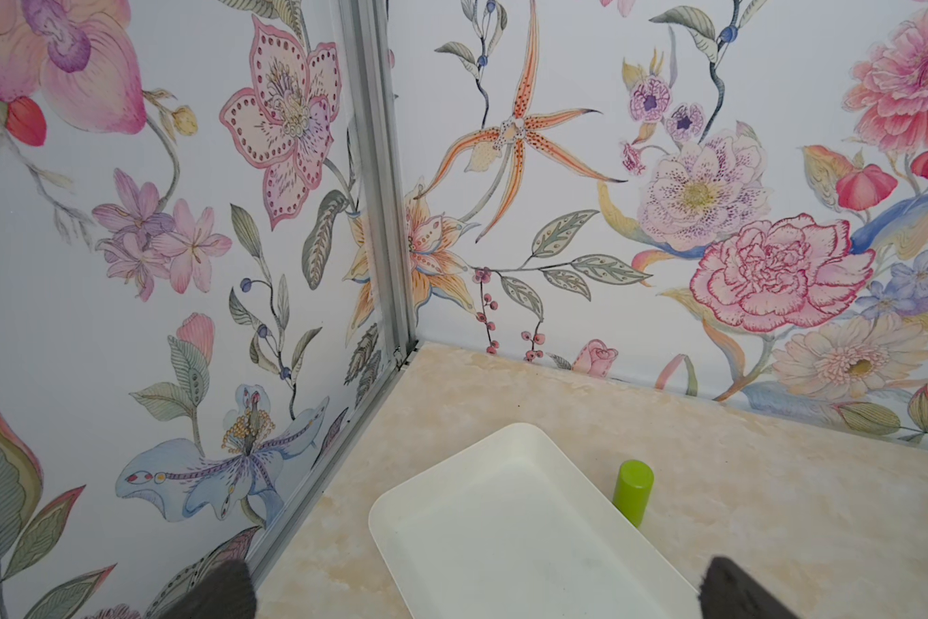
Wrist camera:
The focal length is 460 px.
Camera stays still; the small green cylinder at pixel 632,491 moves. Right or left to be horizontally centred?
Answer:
left
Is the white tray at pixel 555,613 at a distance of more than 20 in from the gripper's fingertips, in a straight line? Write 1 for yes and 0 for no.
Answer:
0
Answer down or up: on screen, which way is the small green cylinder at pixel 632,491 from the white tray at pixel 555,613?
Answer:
up
